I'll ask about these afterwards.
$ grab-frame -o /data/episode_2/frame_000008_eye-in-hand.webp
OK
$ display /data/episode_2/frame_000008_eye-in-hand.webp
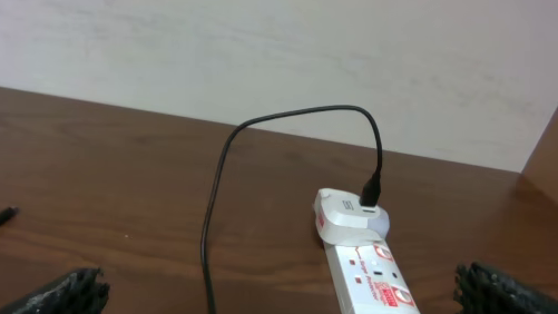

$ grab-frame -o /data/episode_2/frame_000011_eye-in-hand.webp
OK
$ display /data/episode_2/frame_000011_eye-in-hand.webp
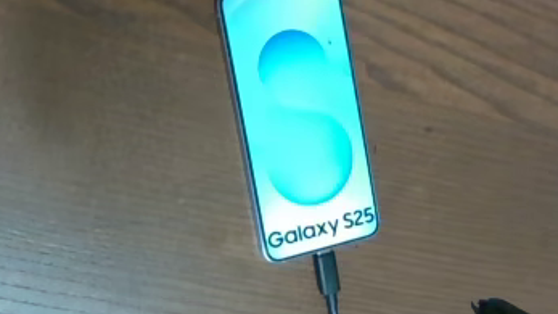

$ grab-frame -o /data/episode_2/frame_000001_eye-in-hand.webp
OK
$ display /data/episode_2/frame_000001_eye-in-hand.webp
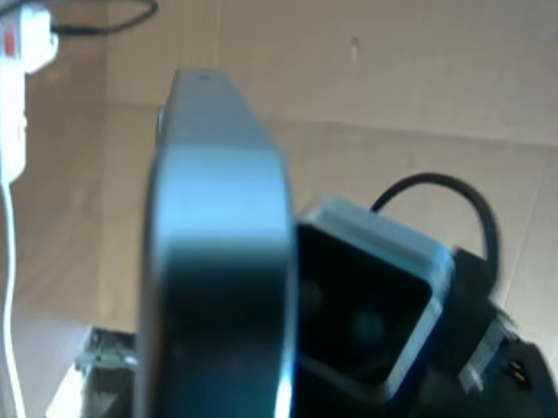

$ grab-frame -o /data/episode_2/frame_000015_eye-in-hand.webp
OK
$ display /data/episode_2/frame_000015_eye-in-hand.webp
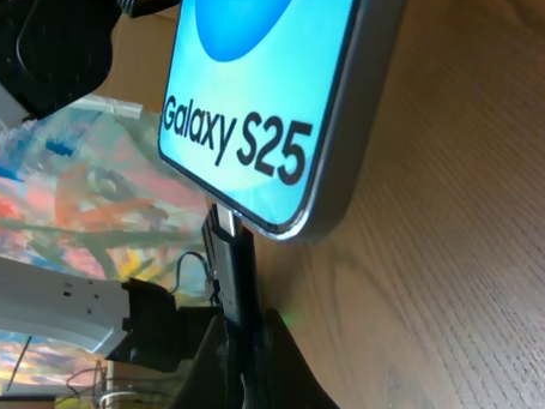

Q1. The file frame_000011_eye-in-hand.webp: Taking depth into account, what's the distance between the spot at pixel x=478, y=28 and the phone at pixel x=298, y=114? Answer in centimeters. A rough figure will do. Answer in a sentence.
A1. The vector from the spot at pixel x=478, y=28 to the phone at pixel x=298, y=114 has a length of 14 cm.

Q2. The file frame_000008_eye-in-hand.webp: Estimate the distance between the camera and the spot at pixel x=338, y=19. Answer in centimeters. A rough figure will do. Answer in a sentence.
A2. Seen from the camera, the spot at pixel x=338, y=19 lies at a depth of 56 cm.

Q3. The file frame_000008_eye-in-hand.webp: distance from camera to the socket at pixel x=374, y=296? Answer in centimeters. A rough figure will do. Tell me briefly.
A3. The socket at pixel x=374, y=296 sits 31 cm from the camera.

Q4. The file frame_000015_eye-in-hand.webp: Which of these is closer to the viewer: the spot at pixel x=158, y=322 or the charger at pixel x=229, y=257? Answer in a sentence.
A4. Looking at the spot at pixel x=158, y=322 and the charger at pixel x=229, y=257, what sits nearer the lens is the charger at pixel x=229, y=257.

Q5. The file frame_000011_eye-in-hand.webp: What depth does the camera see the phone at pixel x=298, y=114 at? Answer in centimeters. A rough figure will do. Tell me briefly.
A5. The depth of the phone at pixel x=298, y=114 is 28 cm.

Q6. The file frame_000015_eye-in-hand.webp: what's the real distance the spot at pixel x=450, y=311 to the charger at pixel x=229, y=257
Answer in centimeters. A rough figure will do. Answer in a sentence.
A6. The spot at pixel x=450, y=311 and the charger at pixel x=229, y=257 are 21 cm apart.

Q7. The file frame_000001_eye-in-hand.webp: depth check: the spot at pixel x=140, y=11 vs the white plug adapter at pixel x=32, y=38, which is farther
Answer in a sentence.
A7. Between the spot at pixel x=140, y=11 and the white plug adapter at pixel x=32, y=38, the object deeper in the scene is the spot at pixel x=140, y=11.

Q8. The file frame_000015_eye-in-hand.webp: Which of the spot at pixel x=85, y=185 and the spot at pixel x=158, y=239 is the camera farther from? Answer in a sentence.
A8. As for the spot at pixel x=85, y=185 and the spot at pixel x=158, y=239, the farther away is the spot at pixel x=158, y=239.

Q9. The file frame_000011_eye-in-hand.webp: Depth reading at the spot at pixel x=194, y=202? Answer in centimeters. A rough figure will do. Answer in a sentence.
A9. By my estimate, the spot at pixel x=194, y=202 is 27 cm from the camera.

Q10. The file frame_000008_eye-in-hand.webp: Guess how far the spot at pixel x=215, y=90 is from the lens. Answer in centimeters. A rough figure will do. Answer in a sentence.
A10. The z-distance from the camera to the spot at pixel x=215, y=90 is 59 cm.

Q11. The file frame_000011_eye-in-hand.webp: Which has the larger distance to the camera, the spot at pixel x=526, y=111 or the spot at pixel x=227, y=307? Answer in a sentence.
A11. Between the spot at pixel x=227, y=307 and the spot at pixel x=526, y=111, the one that lies farther from the camera is the spot at pixel x=526, y=111.

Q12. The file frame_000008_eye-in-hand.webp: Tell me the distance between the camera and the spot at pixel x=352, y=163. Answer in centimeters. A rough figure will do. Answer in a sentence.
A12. Along the camera's viewing axis, the spot at pixel x=352, y=163 is 59 cm out.

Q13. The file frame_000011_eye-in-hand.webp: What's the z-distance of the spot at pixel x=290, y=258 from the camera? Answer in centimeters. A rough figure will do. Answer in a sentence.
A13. By my estimate, the spot at pixel x=290, y=258 is 29 cm from the camera.

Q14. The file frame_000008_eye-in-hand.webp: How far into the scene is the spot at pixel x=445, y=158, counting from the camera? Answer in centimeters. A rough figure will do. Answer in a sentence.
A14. The spot at pixel x=445, y=158 has a depth from the camera of 68 cm.

